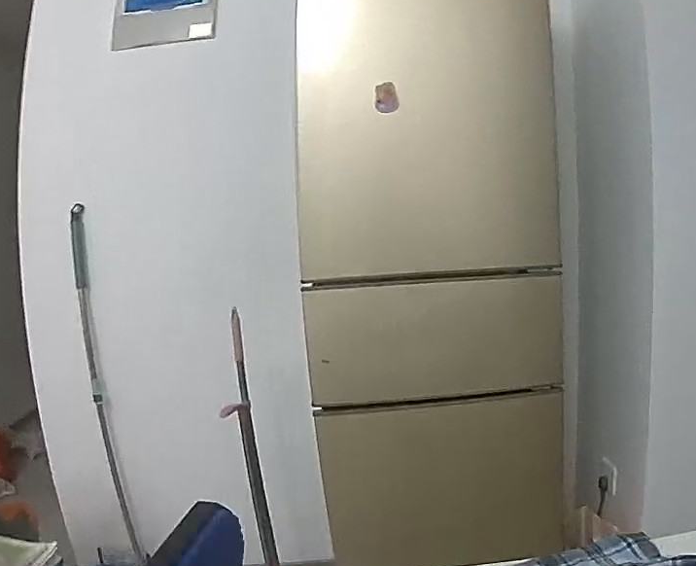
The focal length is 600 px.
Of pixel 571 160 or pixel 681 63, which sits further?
pixel 571 160

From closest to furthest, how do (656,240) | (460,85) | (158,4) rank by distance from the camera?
(460,85) → (656,240) → (158,4)

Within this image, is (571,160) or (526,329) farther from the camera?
(571,160)

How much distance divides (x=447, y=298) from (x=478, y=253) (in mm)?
107

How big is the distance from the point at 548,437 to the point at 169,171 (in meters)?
1.227

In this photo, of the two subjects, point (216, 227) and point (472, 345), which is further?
point (216, 227)

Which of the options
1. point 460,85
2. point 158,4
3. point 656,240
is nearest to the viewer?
point 460,85

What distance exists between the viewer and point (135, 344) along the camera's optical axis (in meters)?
1.681

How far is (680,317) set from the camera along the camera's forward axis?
4.084ft

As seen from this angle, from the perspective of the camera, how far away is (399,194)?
3.761ft

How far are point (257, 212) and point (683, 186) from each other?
111.1cm

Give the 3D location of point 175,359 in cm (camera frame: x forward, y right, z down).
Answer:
(168.3, -50.9, 20.9)

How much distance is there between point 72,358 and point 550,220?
1.407m

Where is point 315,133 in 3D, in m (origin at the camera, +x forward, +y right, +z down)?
(1.138, -0.071, -0.287)

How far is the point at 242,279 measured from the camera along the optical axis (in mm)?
1665

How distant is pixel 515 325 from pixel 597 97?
76.7cm

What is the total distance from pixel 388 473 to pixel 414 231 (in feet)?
1.612

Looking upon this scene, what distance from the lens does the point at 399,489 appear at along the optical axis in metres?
1.191

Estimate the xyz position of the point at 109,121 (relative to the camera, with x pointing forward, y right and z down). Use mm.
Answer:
(1630, -724, -475)

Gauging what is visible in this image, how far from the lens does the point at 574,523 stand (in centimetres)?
149.1

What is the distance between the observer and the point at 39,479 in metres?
2.587

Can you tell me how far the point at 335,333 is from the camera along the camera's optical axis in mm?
1171

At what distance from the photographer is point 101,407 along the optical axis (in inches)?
66.27
